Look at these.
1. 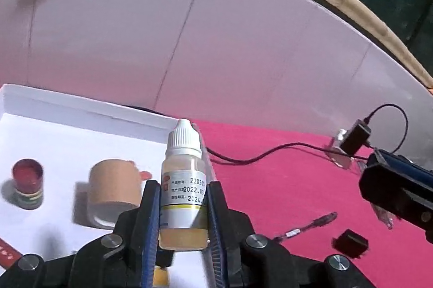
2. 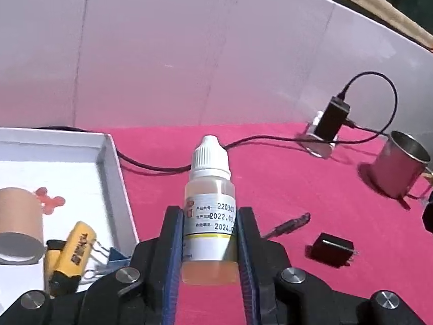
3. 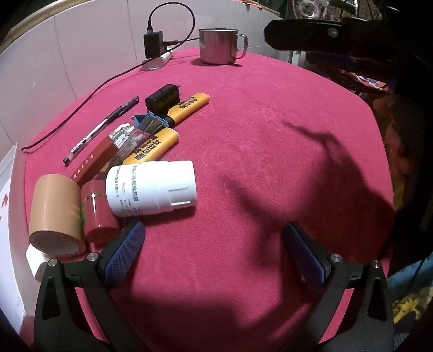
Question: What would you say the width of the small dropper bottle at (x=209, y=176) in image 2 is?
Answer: 2.0 centimetres

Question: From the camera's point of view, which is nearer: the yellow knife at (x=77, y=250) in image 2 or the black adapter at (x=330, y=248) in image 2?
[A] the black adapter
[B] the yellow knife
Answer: [B]

